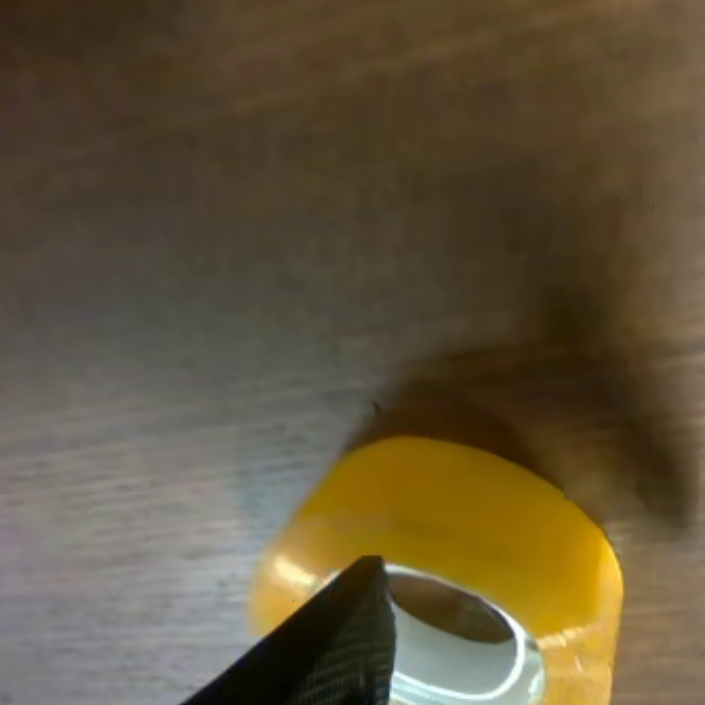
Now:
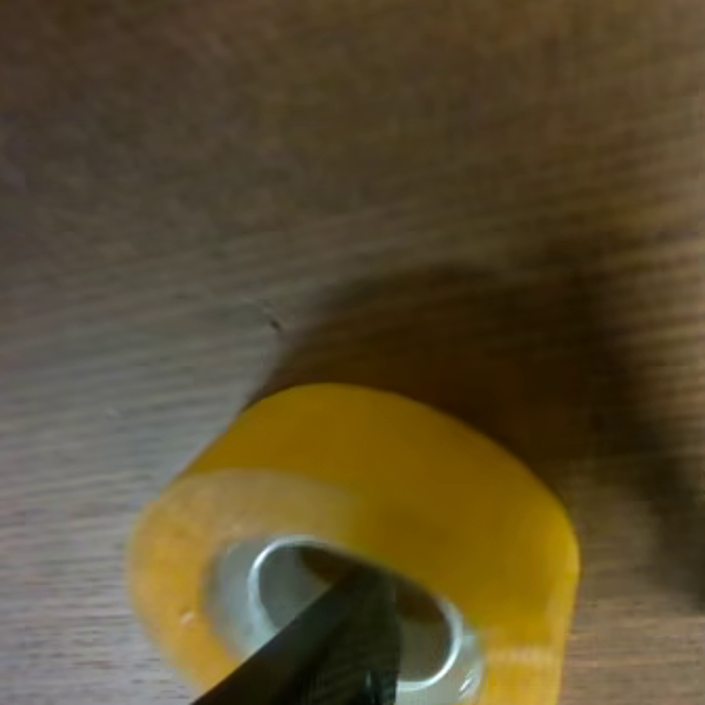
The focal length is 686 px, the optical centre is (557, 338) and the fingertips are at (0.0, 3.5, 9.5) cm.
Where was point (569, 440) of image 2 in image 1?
[616, 504]
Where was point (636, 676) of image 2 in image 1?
out of view
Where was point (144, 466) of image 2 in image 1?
[251, 517]
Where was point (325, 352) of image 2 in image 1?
[415, 426]
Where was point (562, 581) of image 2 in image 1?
[609, 602]
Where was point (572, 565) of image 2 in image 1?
[617, 590]
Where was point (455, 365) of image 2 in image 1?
[522, 438]
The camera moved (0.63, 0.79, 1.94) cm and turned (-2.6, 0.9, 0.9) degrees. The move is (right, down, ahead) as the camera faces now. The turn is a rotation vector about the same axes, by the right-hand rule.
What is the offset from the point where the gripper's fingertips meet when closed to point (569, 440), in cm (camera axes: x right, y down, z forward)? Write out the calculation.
Match in image 1: (616, 504)
Lens distortion: small
With the camera's turn undone = (616, 504) rotated by (2.6, -0.9, -0.9) degrees = (607, 470)
Disparity in x = 607 - 569 = 38 px
Pixels from centre = 607 - 557 = 50 px
Depth = (focal length * move right - pixels from centre * move ahead) / disparity = (686 * 0.63 - 50 * 1.94) / 38 = (432.18 - 97) / 38 = 335.18 / 38 = 8.8 cm
Right of the camera = (x - centre x) * depth / focal length = (569 - 557) * 8.8 / 686 = 0.2 cm
Down from the camera = (y - centre y) * depth / focal length = (440 - 338) * 8.8 / 686 = 1.3 cm
From the fingertips = (right, down, depth) - fingertips = (0.2, 1.3, 8.8) - (0.0, 3.5, 9.5) = (0.2, -2.2, -0.7) cm
Between the fingers? no
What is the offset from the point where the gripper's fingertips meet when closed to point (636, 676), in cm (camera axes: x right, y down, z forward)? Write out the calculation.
Match in image 1: out of view, so can't triangulate
Depth by eye ≈ 10.8 cm
Right of the camera = (x - centre x) * depth / focal length = (636 - 557) * 10.8 / 686 = 1.2 cm
Down from the camera = (y - centre y) * depth / focal length = (676 - 338) * 10.8 / 686 = 5.3 cm
From the fingertips = (right, down, depth) - fingertips = (1.2, 5.3, 10.8) - (0.0, 3.5, 9.5) = (1.2, 1.8, 1.3) cm
Between the fingers? no
